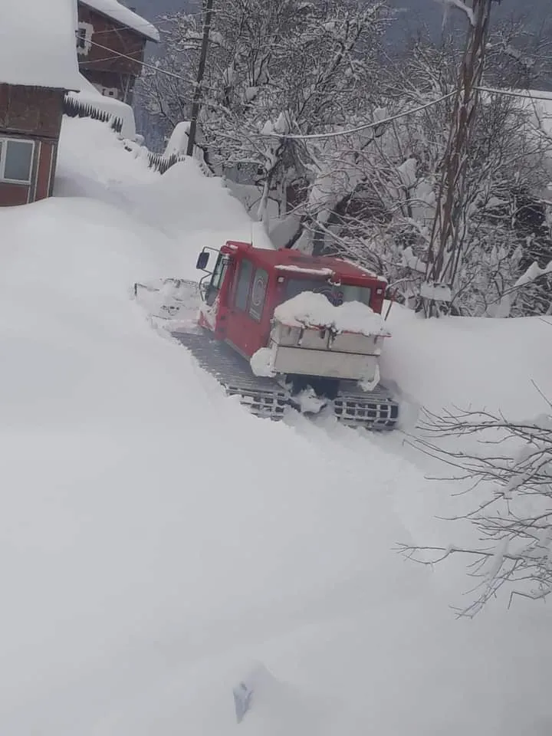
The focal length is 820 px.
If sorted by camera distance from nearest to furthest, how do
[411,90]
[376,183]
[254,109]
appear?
[376,183], [411,90], [254,109]

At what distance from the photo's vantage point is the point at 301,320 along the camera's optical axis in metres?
9.97

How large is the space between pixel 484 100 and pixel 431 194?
4228 millimetres

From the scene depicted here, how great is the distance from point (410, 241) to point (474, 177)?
2102mm

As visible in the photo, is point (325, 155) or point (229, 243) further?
point (325, 155)

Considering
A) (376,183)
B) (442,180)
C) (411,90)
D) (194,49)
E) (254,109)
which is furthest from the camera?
(194,49)

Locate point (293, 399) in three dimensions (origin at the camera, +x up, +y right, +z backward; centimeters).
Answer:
(-41, 22, -1054)

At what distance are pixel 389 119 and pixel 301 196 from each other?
13459 millimetres

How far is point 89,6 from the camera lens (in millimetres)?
44688

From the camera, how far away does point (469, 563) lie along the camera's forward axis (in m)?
7.73

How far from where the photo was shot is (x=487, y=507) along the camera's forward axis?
8820 millimetres

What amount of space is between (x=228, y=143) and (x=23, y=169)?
8.56m

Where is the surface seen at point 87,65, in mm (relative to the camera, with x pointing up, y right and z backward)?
(17221, -10717, -46656)

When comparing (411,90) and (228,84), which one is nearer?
(411,90)

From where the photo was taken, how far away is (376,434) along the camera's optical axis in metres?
10.6

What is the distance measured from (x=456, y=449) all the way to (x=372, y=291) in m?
2.31

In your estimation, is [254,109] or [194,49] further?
[194,49]

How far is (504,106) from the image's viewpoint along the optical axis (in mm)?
17156

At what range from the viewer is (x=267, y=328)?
1042 centimetres

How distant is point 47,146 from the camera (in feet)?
65.0

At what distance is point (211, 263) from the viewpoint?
19.6 metres

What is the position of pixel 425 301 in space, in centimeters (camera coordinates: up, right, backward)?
(104, 235, -1289)

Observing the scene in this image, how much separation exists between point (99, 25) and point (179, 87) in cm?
1263
